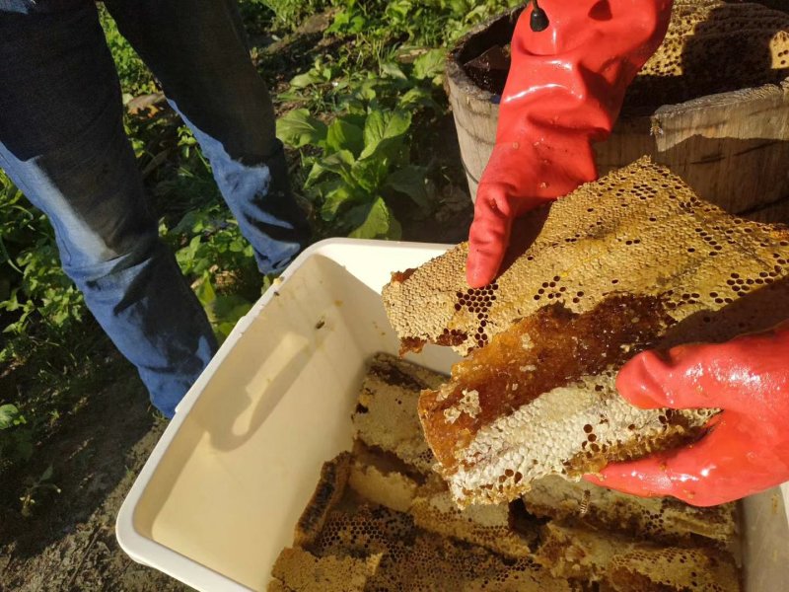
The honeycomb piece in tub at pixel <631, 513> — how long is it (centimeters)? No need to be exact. Looks like 19cm.
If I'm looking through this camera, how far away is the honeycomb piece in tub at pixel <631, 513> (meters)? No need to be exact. Roughly 0.89m.
